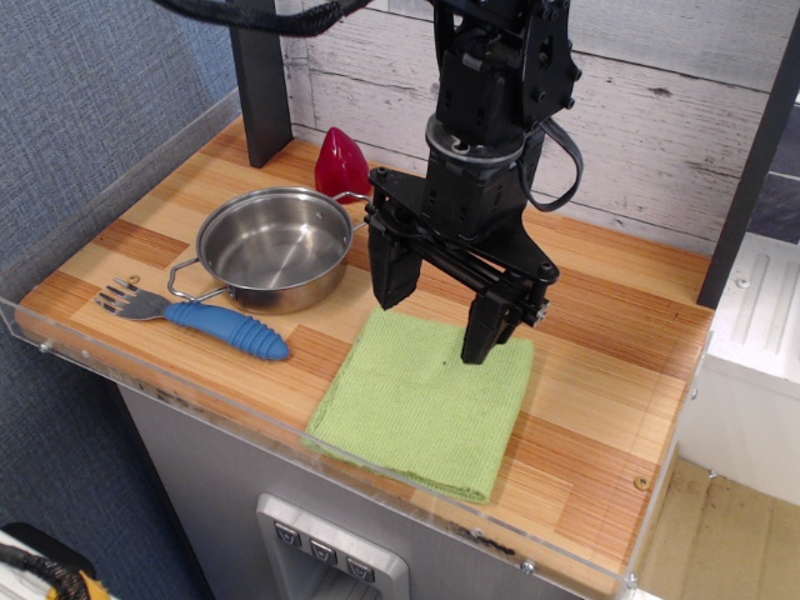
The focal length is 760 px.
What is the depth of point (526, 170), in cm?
32.9
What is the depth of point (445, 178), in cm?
31.4
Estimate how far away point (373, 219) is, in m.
0.356
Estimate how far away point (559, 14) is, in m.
0.262
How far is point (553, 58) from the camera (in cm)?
27.6
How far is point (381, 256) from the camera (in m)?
0.363
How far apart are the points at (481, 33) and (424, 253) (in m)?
0.104
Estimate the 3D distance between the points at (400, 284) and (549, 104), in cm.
12.7
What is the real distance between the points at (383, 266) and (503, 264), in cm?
7.0
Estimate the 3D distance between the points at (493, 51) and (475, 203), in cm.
6.0
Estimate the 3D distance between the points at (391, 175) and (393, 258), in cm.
3.9
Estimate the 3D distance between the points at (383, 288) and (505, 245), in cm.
7.6
